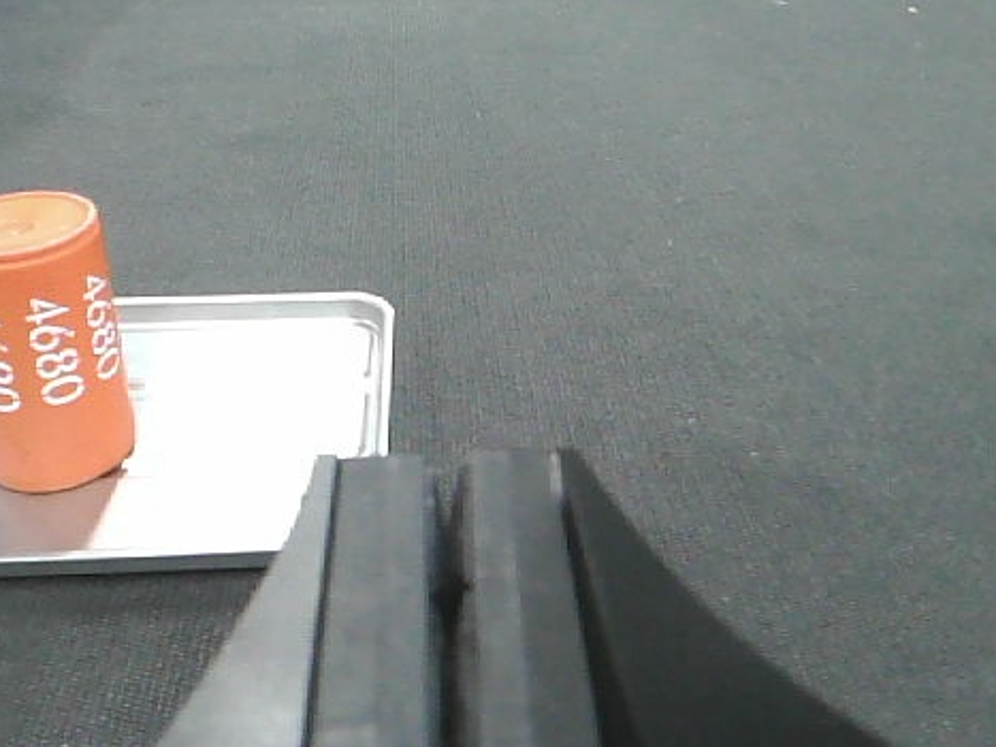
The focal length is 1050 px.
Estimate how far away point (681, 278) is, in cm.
44.1
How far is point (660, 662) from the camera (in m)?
0.08
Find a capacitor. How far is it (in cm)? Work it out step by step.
Location: (33, 342)
Edges: (5, 195), (78, 487)
Apparent span = sqrt((78 - 5)^2 + (487 - 195)^2) = 301 px
Actual span: about 9.2 cm
Distance = focal length * actual span / apparent span = 1050 * 9.2 / 301 = 32.1 cm
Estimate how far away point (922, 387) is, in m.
0.37
